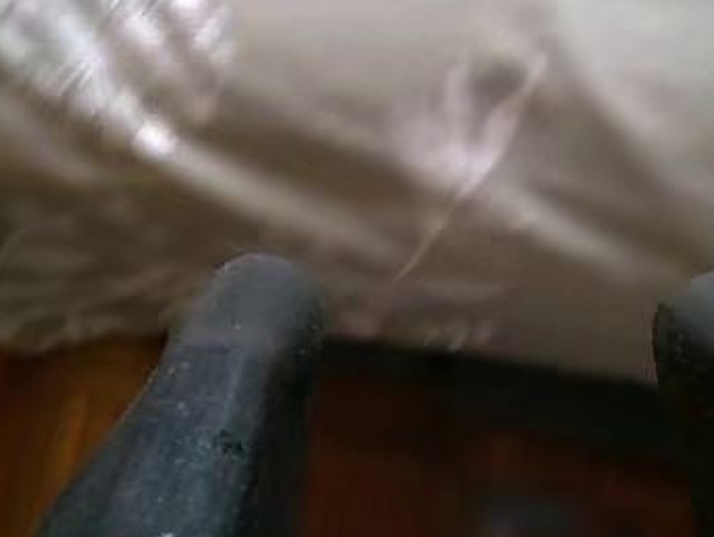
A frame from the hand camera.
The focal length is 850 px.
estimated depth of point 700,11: 28 centimeters.
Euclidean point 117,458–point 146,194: 26 centimeters.
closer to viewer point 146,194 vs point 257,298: Point 257,298.
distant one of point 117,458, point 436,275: Point 436,275.
